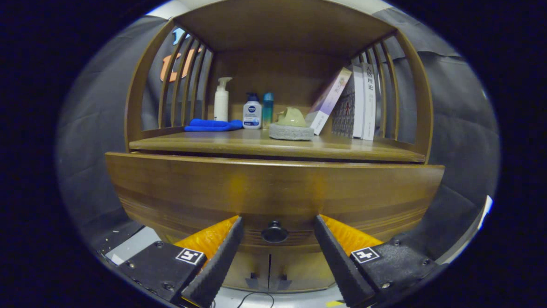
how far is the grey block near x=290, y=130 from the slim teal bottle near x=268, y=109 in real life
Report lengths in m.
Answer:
0.278 m
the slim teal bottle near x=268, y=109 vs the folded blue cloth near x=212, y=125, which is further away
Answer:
the slim teal bottle
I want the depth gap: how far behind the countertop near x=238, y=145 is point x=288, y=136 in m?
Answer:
0.045 m
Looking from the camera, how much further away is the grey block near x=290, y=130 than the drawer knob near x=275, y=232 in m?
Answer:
0.090 m
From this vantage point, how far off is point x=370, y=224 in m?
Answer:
0.141 m
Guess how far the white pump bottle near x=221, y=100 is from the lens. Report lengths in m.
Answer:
0.406 m
